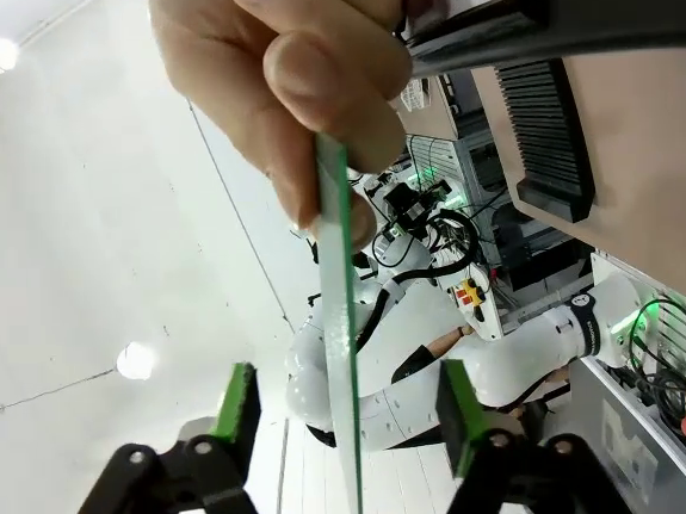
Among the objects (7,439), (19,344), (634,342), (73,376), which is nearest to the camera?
(634,342)

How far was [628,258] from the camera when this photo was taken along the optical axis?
1.626ft

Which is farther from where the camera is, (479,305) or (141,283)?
(141,283)

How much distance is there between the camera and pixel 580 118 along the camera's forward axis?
495 mm

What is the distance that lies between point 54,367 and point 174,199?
263.0 cm

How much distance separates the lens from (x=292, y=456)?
3.581 m

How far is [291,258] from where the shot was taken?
16.811 feet

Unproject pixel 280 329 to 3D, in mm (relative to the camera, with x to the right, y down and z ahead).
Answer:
(-786, 925, 5386)

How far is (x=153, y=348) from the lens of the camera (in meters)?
5.024

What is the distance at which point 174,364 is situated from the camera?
5.169m

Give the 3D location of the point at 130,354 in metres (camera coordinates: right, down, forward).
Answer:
(-1.781, 0.822, 3.258)

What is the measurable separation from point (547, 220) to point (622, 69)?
402 mm

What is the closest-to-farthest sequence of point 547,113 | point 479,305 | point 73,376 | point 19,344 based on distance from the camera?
point 547,113, point 479,305, point 19,344, point 73,376

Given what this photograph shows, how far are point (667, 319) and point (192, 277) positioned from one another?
484.9 centimetres

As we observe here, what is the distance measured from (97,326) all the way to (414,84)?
4.761 meters

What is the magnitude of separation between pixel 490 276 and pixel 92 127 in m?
4.255

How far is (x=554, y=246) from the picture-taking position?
205.8 centimetres

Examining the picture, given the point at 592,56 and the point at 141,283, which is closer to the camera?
the point at 592,56

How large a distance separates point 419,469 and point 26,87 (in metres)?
5.416

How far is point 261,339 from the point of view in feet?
17.550

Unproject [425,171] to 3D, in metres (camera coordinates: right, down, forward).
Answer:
(0.470, -0.490, 2.398)

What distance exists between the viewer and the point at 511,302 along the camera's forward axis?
6.844ft

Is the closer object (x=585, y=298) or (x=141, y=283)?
(x=585, y=298)
